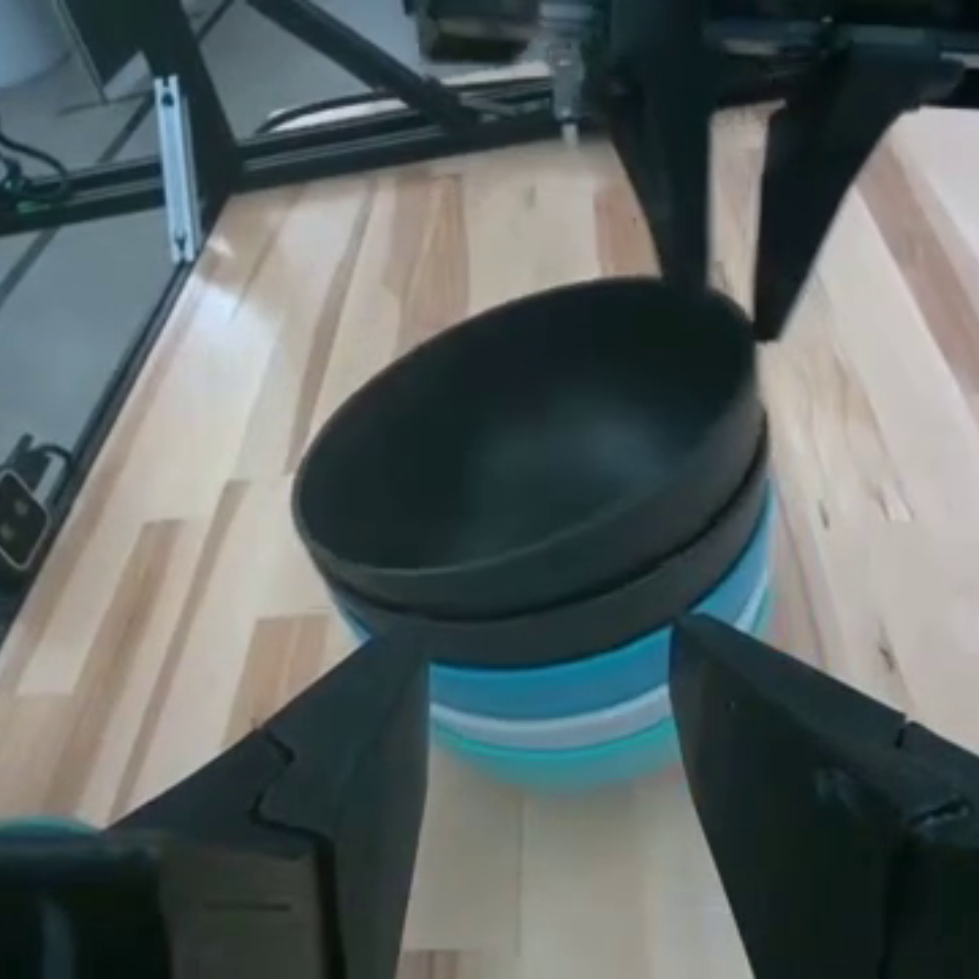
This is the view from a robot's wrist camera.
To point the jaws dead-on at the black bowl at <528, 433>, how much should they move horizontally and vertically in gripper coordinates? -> right 1.1 cm / down 3.5 cm
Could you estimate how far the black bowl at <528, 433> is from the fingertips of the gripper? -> 20.9 cm
